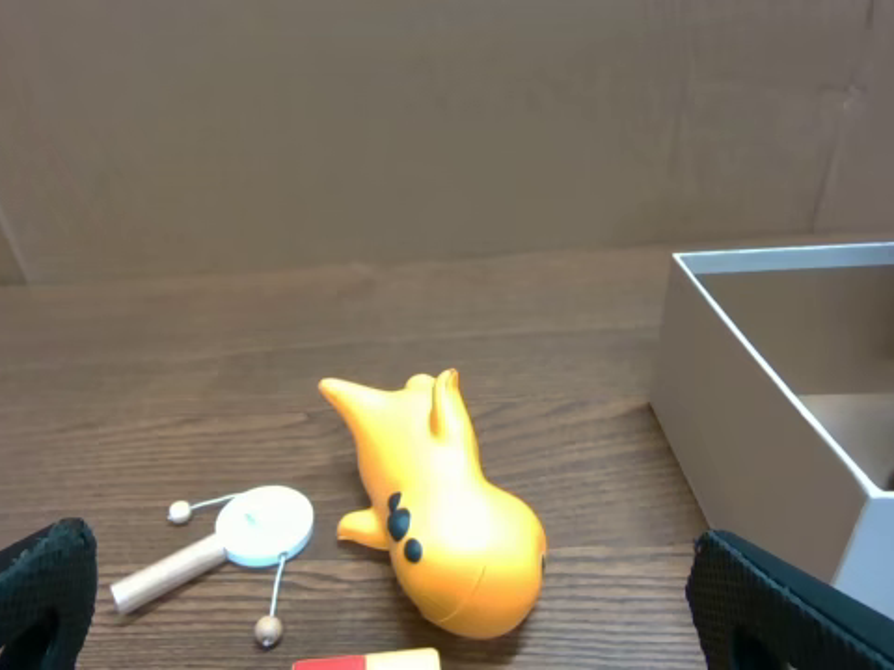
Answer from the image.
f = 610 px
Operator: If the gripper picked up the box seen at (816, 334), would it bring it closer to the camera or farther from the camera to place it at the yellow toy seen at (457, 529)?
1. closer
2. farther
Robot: 1
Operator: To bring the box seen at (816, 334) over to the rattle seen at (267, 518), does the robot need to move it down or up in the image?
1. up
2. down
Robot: 2
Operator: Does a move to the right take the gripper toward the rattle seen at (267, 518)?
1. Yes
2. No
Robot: 2
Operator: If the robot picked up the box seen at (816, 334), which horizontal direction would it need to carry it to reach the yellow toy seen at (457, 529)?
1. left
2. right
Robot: 1
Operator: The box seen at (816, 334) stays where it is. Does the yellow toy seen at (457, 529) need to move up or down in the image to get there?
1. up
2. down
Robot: 1
